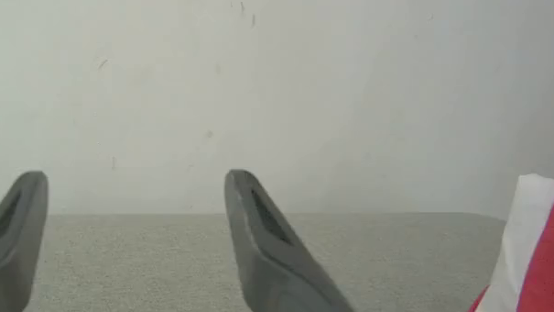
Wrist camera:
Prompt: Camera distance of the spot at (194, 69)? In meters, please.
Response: 0.548

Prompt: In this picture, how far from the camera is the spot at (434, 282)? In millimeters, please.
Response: 443

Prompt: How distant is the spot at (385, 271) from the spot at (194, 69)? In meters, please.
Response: 0.305

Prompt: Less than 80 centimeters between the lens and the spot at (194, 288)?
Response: Yep

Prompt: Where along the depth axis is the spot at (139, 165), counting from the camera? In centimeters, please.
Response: 56.7

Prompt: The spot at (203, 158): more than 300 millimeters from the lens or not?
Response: Yep

